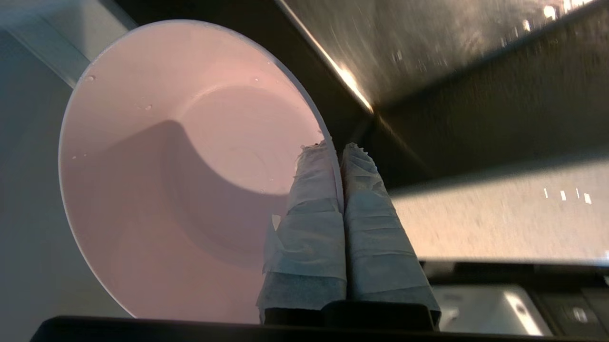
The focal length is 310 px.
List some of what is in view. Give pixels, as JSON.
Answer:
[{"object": "pale pink bowl", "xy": [190, 176]}]

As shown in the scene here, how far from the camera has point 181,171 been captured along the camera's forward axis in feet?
0.586

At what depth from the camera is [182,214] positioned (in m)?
0.181
